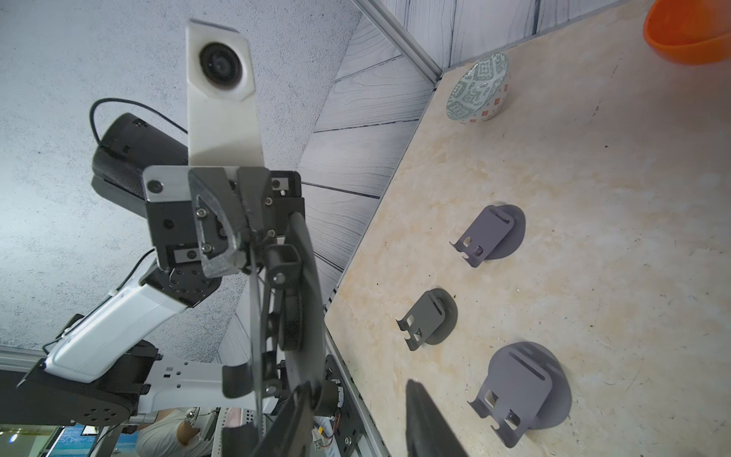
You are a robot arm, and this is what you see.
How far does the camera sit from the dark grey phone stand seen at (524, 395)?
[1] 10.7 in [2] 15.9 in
1
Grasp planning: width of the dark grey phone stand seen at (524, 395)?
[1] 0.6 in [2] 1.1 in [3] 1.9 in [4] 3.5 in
4
